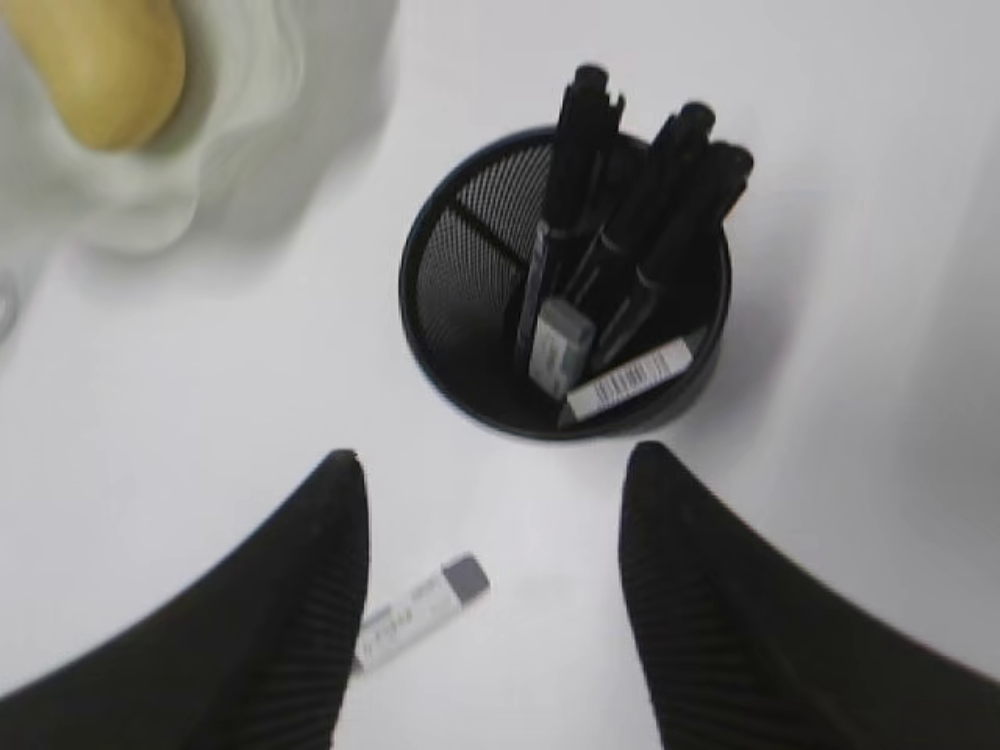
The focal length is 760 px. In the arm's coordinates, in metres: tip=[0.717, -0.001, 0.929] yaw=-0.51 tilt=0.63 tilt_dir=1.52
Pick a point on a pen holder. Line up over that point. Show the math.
Pen holder: at (466, 257)
Going straight down, the gripper lands at: (626, 472)
Offset right in the image ≈ -0.032 m
Offset up in the image ≈ 0.062 m
Image right, in the arm's axes = (cos(yaw), sin(yaw)) = (cos(-0.51), sin(-0.51)) = (0.873, -0.488)
Image up, in the arm's axes = (-sin(yaw), cos(yaw)) = (0.488, 0.873)
Move = offset right × image right + offset up × image up = -0.032 × (0.873, -0.488) + 0.062 × (0.488, 0.873) = (0.002, 0.070) m
Target = tip + move = (0.717, -0.001) + (0.002, 0.070) = (0.719, 0.069) m
Distance to move = √(0.002² + 0.070²) = 0.070 m
Already lined up (within 0.02 m)? 0.070 ≥ 0.02, so no
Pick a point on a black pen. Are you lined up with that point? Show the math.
Black pen: at (727, 164)
Going straight down, the gripper lands at: (626, 472)
Offset right in the image ≈ 0.038 m
Offset up in the image ≈ 0.061 m
Image right, in the arm's axes = (cos(yaw), sin(yaw)) = (cos(-0.51), sin(-0.51)) = (0.873, -0.488)
Image up, in the arm's axes = (-sin(yaw), cos(yaw)) = (0.488, 0.873)
Move = offset right × image right + offset up × image up = 0.038 × (0.873, -0.488) + 0.061 × (0.488, 0.873) = (0.063, 0.035) m
Target = tip + move = (0.717, -0.001) + (0.063, 0.035) = (0.780, 0.034) m
Distance to move = √(0.063² + 0.035²) = 0.072 m
Lined up (within 0.02 m)? 0.072 ≥ 0.02, so no
